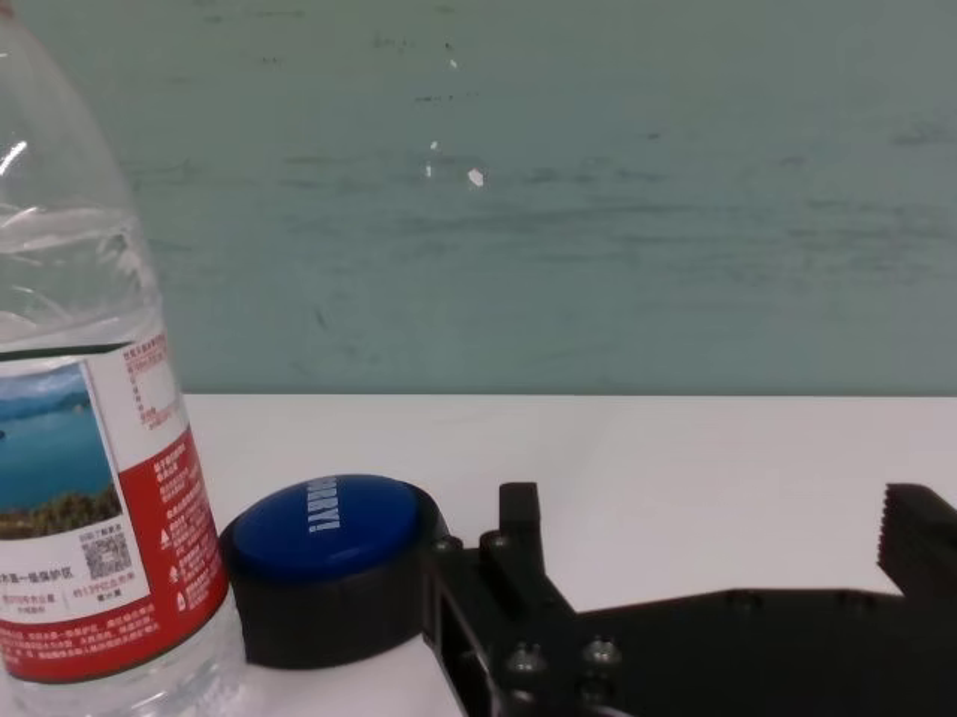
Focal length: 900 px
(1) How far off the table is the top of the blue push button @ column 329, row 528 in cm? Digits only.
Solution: 4.1
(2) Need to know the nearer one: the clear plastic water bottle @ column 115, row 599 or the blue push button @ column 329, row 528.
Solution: clear plastic water bottle
